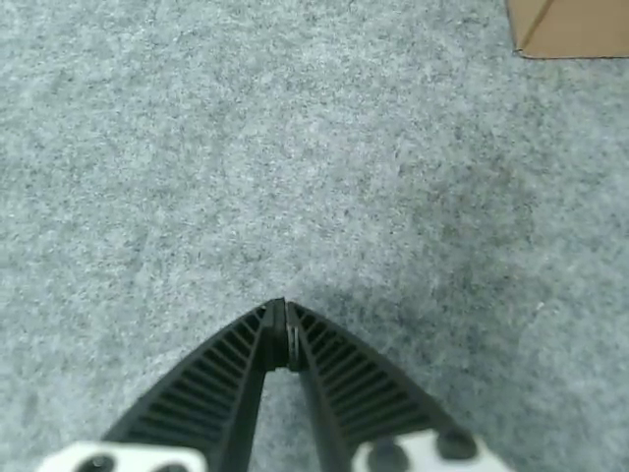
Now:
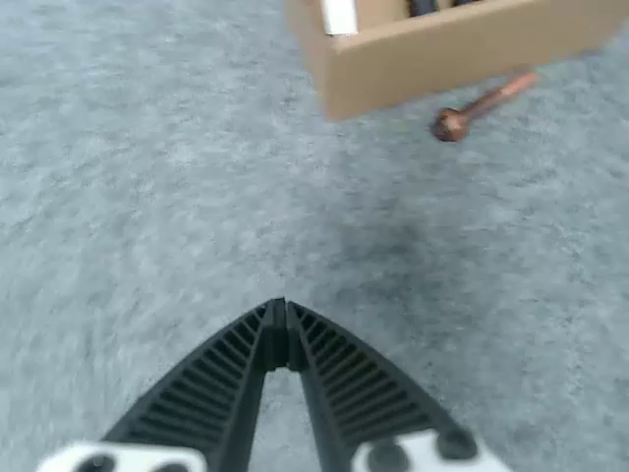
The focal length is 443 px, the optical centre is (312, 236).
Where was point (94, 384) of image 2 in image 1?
[128, 306]
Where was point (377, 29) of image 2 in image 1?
out of view
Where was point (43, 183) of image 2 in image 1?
[141, 43]
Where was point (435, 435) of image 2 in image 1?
on the gripper
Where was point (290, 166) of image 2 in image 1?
[459, 98]
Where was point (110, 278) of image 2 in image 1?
[189, 175]
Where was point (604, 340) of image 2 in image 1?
out of view
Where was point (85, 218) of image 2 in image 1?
[178, 95]
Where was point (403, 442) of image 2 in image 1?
on the gripper
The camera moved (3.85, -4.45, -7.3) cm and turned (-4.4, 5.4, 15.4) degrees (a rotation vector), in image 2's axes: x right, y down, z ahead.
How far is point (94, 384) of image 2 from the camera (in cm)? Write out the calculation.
In image 1: (128, 306)
Lens distortion: small
Corrected for the turn = (128, 306) rotated by (4.4, -5.4, -15.4) degrees = (102, 327)
Disparity in y = 327 - 384 = -57 px
Pixels from centre = 327 - 236 = 91 px
Depth = (focal length * move down - pixels from centre * move ahead) / disparity = (443 * (-4.45) - 91 * (-7.3)) / (-57) = (-1971.35 - (-664.3)) / (-57) = -1307.05 / (-57) = 22.9 cm
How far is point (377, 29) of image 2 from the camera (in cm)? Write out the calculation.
In image 1: out of view, so can't triangulate
Depth by eye ~ 21.0 cm
